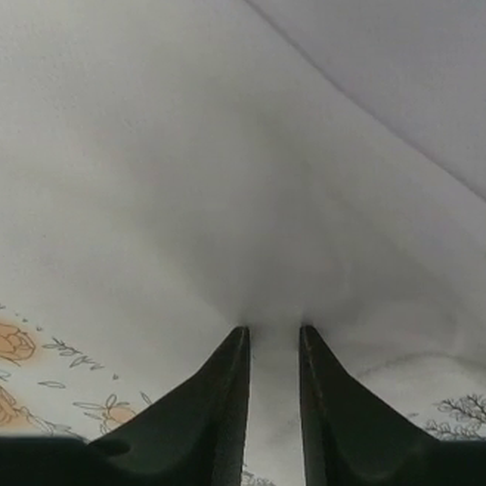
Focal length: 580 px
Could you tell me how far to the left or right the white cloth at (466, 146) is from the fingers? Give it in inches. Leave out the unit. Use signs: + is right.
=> 1.5
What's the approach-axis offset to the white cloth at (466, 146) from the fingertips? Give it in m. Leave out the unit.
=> 0.007
